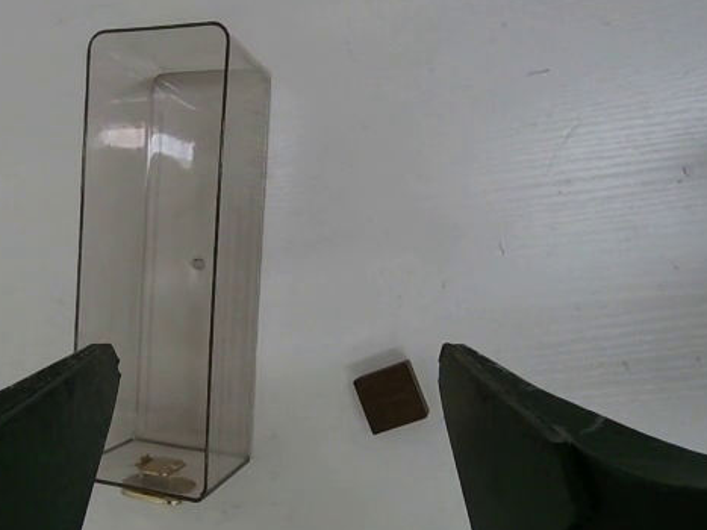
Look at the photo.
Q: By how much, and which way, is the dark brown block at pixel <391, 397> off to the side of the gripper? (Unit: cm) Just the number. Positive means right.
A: 5.4
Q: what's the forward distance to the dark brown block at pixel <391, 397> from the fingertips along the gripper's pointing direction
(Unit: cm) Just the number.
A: 6.7
